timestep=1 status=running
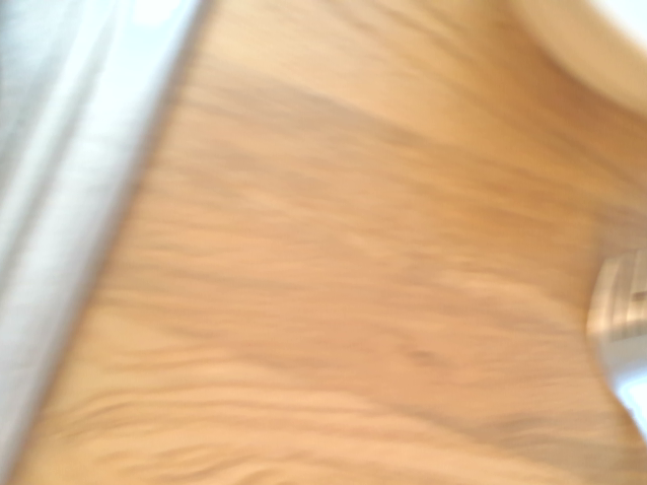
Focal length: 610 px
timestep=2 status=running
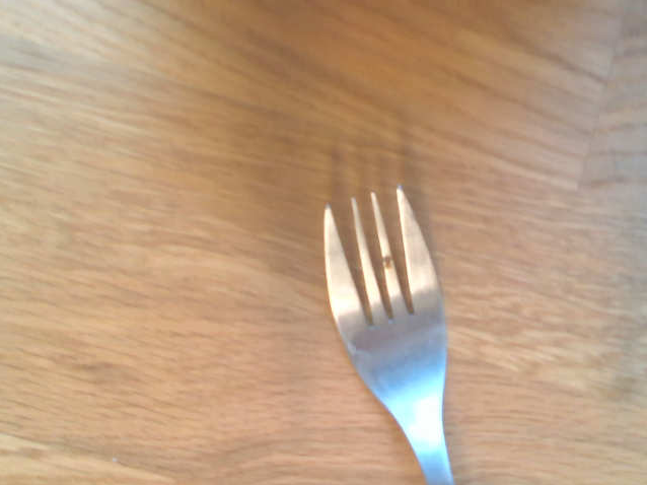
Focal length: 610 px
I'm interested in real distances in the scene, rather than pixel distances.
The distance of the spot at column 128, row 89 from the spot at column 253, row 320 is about 7.2 cm.
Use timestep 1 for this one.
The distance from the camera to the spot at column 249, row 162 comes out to 23.6 cm.
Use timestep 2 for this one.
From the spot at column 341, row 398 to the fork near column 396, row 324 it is 2.6 cm.
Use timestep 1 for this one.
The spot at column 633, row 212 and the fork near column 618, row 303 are 3.6 cm apart.
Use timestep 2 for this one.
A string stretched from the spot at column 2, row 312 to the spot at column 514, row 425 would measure 14.5 cm.
